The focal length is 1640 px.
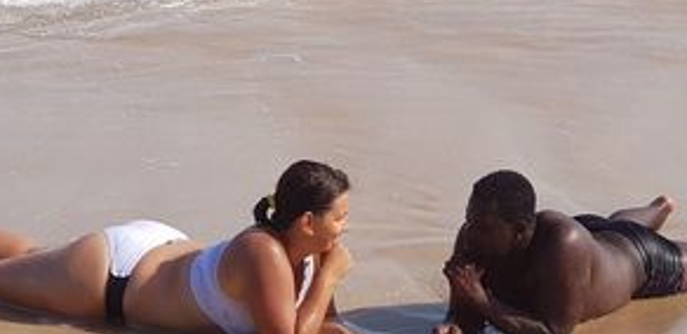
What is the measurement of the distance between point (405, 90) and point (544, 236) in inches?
119

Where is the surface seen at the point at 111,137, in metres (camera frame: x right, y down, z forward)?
(-0.94, -0.12, 6.71)

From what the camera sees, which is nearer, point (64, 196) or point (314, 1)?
point (64, 196)

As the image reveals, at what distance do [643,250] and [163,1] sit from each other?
5999mm

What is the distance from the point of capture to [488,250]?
15.1 feet

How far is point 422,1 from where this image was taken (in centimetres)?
1040

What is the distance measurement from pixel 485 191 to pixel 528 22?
518 centimetres

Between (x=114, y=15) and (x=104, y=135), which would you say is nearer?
(x=104, y=135)

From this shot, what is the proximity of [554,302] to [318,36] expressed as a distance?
4669mm

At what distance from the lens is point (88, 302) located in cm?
466

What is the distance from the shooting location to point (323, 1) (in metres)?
10.4

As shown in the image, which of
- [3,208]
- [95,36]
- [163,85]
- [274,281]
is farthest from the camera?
[95,36]

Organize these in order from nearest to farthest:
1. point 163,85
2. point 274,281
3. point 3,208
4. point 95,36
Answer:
point 274,281 < point 3,208 < point 163,85 < point 95,36

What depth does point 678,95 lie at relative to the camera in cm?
756

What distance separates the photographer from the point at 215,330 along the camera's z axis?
4.55 m

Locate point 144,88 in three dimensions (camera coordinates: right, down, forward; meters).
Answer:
(-0.92, -0.36, 7.66)

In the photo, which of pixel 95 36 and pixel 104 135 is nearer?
pixel 104 135

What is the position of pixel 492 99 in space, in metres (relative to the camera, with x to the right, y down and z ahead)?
(0.68, -0.31, 7.46)

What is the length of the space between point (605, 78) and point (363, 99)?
4.17 ft

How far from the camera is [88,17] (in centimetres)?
979

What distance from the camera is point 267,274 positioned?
4362mm

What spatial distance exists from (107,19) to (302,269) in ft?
17.8

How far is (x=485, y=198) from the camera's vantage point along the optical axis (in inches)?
177
